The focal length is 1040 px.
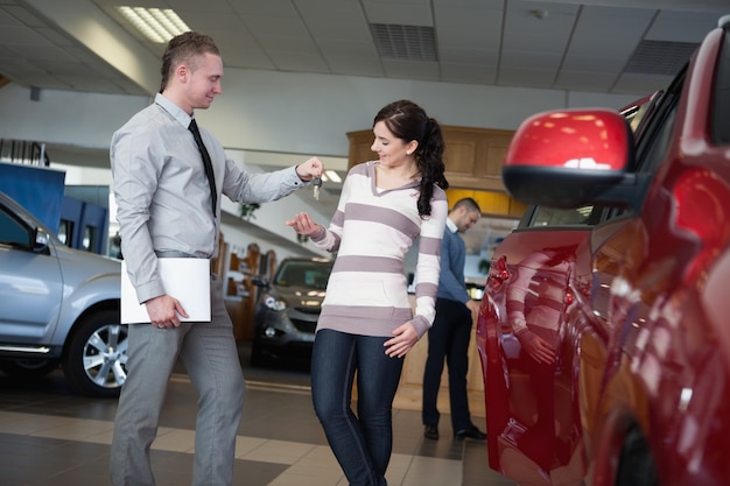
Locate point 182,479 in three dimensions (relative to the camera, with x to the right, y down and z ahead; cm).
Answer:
(-84, 109, 477)

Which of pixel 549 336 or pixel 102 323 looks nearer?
pixel 549 336

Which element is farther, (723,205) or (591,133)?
(591,133)

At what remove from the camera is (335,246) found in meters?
3.51

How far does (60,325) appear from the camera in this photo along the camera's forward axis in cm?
782

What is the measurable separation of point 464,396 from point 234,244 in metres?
16.4

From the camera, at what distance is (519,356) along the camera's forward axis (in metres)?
2.75

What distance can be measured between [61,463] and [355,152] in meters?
7.10

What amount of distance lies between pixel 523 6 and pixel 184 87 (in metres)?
6.27

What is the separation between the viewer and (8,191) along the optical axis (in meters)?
11.4

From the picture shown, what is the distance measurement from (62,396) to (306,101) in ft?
17.6

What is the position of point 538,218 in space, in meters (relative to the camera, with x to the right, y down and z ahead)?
(0.63, -0.09, 3.77)

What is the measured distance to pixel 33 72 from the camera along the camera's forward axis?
1188cm

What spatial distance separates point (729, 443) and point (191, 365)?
2.52 m

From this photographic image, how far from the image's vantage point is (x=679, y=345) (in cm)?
118

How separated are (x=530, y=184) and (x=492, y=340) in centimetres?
153

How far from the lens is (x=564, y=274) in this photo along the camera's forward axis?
2443 mm

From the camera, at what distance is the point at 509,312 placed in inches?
116

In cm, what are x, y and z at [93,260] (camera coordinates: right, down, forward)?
(-213, 14, 816)

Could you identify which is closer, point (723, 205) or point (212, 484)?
point (723, 205)

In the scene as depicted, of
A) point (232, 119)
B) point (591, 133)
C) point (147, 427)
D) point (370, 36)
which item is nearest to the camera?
point (591, 133)

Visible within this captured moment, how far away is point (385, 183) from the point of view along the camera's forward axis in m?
3.37

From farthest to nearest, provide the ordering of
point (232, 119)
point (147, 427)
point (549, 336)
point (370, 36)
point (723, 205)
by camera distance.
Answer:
point (232, 119) → point (370, 36) → point (147, 427) → point (549, 336) → point (723, 205)
